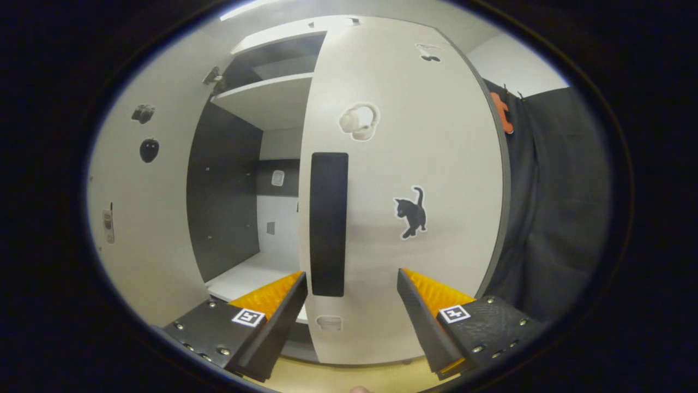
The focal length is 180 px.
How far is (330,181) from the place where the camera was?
0.135 metres

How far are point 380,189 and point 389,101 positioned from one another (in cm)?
11.3

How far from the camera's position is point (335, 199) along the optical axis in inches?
5.33

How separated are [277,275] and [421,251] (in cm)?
34.4

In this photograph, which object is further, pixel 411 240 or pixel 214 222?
pixel 214 222

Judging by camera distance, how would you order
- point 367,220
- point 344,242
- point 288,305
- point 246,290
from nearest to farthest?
point 288,305, point 344,242, point 367,220, point 246,290

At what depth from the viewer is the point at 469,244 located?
0.535 feet

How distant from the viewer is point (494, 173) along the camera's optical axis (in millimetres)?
156

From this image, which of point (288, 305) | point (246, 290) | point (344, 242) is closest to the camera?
point (288, 305)

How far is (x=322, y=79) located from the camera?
6.42 inches

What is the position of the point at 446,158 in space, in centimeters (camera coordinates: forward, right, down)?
(16.1, 10.4, -5.1)

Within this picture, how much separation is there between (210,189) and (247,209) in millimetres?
164

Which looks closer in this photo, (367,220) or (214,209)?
(367,220)

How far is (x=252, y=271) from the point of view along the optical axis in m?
0.355

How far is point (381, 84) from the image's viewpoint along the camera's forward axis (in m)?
0.160

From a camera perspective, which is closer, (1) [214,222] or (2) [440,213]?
(2) [440,213]

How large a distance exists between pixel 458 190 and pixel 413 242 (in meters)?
0.081

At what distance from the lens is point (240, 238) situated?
39.9cm

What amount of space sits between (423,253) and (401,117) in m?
0.166

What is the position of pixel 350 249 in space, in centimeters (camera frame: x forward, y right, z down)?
(17.0, 0.1, 5.6)

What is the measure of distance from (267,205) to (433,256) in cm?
47.0

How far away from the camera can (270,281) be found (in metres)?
0.326

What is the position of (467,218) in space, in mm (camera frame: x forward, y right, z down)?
(162, 132, 22)
